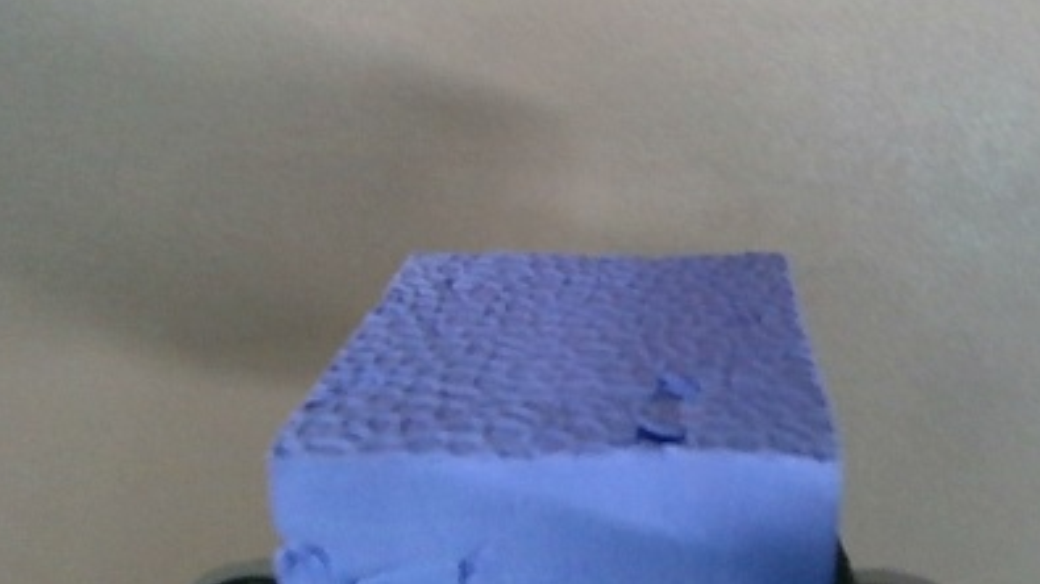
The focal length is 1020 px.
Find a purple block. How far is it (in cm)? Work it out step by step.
Position in the image: (556, 482)
Endpoints: (275, 514), (835, 514)
Span in the image = 835 − 275 = 560 px
Real span ≈ 5.8 cm
Depth = focal length × real span / span in the image = 1020 × 5.8 / 560 = 10.6 cm
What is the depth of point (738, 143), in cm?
23.5
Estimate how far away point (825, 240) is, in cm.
24.3
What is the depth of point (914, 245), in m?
0.246
